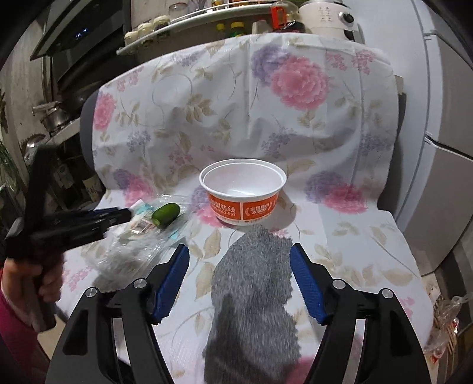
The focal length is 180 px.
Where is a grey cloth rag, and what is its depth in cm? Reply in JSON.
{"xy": [254, 295], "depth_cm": 16.5}
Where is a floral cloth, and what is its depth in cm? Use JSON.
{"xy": [206, 103], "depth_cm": 30.6}
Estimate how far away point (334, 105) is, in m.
0.260
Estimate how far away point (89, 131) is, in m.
0.379
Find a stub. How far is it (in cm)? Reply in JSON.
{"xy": [165, 214], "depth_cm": 30.9}
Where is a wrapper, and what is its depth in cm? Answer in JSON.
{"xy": [133, 245], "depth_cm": 27.6}
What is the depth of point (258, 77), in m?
0.276
